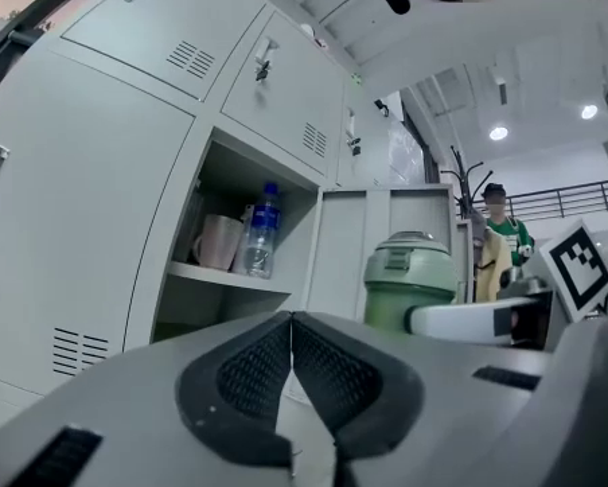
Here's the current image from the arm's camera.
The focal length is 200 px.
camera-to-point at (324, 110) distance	435 mm
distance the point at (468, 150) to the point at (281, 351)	6962 mm
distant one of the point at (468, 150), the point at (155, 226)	the point at (468, 150)
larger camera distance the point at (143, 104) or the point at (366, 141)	the point at (366, 141)
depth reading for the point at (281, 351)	103 mm
